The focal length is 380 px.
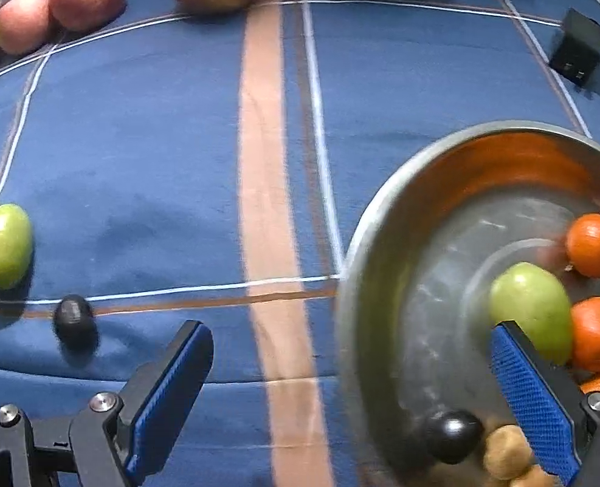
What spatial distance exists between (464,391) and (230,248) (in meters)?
0.135

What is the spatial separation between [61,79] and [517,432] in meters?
0.384

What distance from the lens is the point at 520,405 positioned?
82 millimetres

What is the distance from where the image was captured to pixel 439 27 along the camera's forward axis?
0.245m

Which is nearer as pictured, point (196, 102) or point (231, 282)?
point (231, 282)

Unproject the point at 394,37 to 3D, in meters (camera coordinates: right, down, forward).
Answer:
(0.066, -0.151, 0.238)

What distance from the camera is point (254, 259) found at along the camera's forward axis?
182mm

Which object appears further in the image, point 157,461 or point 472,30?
point 472,30

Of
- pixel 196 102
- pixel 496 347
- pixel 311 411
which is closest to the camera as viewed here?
pixel 496 347

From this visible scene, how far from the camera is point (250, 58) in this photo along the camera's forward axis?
0.757 feet

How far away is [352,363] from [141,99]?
0.209 metres

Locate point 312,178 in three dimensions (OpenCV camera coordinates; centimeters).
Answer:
(0.7, -3.4, 19.6)

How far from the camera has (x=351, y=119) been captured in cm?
20.9

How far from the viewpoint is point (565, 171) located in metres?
0.180

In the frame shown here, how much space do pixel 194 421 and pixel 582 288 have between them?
0.725ft

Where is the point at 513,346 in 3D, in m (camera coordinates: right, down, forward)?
(0.059, 0.030, 0.091)

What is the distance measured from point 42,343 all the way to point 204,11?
0.256 m

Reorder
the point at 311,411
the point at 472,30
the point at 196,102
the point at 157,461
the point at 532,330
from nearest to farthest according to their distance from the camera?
1. the point at 157,461
2. the point at 532,330
3. the point at 311,411
4. the point at 196,102
5. the point at 472,30

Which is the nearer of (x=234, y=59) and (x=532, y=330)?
(x=532, y=330)

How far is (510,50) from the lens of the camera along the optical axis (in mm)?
238

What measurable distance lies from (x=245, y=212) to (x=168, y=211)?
0.142 ft

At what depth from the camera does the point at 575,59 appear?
0.686 feet

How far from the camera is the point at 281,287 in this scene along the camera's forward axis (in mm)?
177
